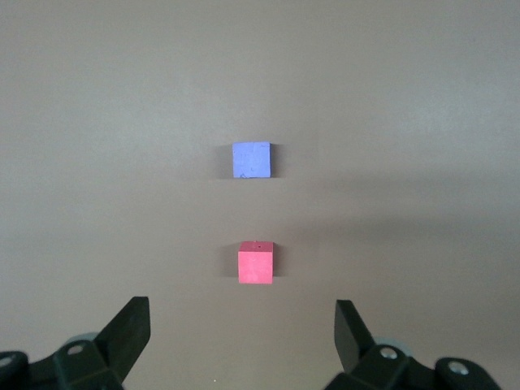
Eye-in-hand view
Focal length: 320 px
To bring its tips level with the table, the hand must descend 433 mm.
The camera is 585 mm above the table.
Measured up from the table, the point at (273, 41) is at 0 mm.
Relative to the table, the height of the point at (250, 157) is 58 mm.
